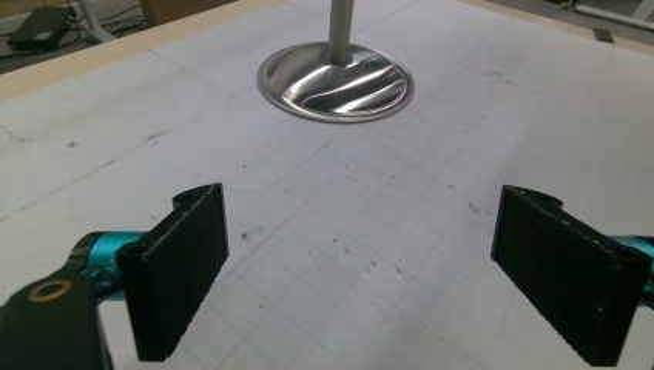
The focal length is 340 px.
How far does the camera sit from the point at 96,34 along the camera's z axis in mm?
1548

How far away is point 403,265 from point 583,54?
1.342ft

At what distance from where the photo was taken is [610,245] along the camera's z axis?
61 mm

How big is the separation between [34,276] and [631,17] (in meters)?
2.88

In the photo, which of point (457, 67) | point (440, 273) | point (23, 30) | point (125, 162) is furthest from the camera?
point (23, 30)

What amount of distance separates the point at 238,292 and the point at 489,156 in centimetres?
20.9

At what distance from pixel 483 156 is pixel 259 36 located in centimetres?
28.1

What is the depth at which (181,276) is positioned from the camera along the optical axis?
75 mm

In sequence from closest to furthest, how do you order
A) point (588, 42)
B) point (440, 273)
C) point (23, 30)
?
point (440, 273) → point (588, 42) → point (23, 30)

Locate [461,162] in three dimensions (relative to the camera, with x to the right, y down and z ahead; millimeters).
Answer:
(102, -17, 254)

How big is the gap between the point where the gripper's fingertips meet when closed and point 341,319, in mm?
78

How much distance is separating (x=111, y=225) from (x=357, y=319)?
150 millimetres

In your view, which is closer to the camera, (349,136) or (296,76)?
(349,136)

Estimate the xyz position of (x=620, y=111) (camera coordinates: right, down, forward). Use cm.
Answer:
(28.4, -7.1, 32.1)

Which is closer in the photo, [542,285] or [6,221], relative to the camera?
[542,285]

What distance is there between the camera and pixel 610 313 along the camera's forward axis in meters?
0.06

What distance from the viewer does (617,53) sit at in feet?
1.38

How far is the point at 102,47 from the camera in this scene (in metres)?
0.35

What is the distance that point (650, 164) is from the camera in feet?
0.88

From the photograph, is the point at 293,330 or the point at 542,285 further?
the point at 293,330

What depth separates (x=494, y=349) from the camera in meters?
0.16

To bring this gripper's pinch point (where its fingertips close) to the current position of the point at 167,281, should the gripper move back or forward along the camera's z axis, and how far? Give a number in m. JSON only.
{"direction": "back", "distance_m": 0.044}

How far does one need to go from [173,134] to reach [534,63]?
392mm

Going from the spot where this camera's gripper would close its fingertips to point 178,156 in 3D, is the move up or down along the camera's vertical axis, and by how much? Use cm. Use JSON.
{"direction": "up", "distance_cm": 2.8}

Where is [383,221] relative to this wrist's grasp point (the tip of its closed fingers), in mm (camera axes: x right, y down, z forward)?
(25, 15, 96)

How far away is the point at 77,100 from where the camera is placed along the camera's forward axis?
27.8 centimetres

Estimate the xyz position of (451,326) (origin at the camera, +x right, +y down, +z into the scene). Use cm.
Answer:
(6.2, 7.0, 16.6)
